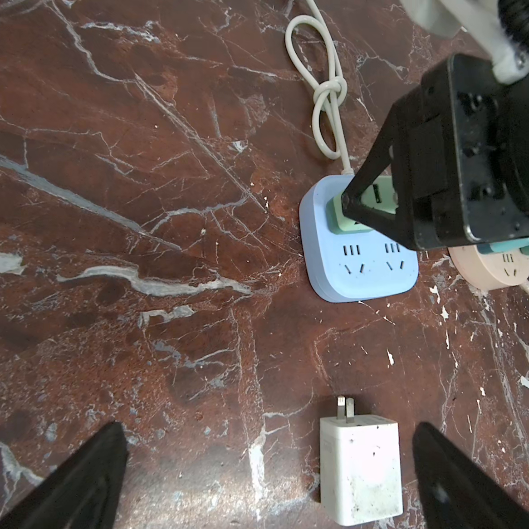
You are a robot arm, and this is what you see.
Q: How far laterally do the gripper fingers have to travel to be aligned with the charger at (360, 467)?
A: 6 cm right
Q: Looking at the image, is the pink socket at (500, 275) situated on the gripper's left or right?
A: right
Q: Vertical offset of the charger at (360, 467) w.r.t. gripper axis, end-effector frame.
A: 12 cm down
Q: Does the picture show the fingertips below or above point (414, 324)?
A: below
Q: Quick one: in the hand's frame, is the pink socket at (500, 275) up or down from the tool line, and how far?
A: 6 cm down
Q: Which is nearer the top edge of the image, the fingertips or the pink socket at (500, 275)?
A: the pink socket at (500, 275)
